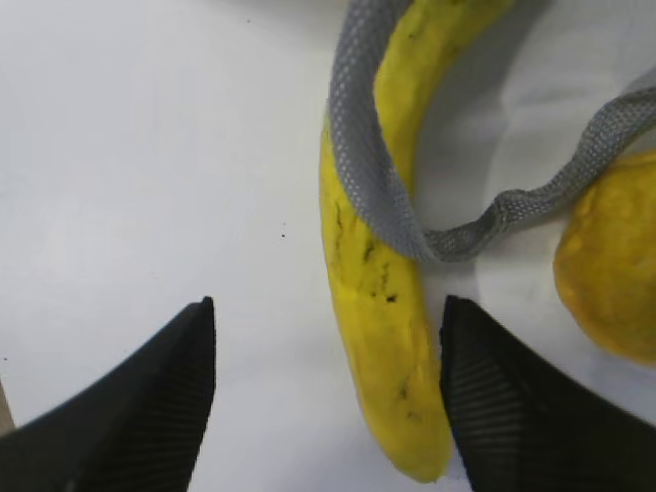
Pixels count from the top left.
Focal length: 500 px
what depth is the banana at x=387, y=335 at 6.5 inches
what depth is the grey handle strap at x=374, y=187 at 5.3 inches
how much up/down does the arm need to go, in the tool frame, to face the banana at x=387, y=335 straight on down 1.0 inches
How should I move — left/right, up/down — so the gripper aims at the grey handle strap at x=374, y=187? right 0.5 inches / up 1.1 inches
